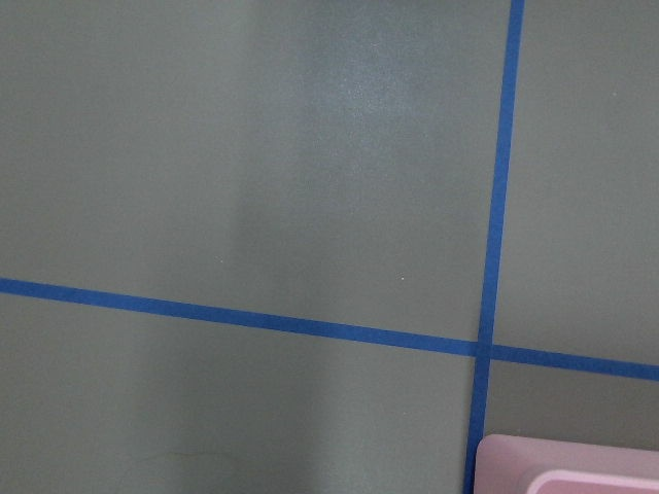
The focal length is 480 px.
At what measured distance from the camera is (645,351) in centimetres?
31.8

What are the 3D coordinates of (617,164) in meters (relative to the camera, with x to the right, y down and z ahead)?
(0.201, -0.057, 0.333)

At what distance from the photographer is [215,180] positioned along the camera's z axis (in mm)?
333

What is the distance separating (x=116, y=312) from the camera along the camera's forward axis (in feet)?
1.06

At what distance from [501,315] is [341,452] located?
0.14 meters

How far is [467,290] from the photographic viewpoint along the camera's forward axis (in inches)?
12.72

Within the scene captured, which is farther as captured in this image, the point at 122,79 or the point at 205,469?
the point at 122,79

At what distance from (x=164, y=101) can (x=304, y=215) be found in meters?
0.13

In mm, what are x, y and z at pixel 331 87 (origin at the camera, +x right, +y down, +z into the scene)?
(0, -113, 342)

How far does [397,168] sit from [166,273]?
0.18 meters

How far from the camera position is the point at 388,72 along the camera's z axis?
0.34 metres

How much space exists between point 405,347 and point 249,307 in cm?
10.8

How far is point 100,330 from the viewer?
32.1 cm

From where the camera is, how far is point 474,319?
321 mm

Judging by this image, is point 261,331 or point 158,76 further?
point 158,76

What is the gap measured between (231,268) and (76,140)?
0.474ft

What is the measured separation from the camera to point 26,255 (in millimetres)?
328

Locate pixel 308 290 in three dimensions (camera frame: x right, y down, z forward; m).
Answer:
(-0.015, 0.031, 0.324)

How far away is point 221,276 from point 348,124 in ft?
0.46

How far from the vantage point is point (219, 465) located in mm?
311

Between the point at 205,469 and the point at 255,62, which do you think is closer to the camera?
the point at 205,469
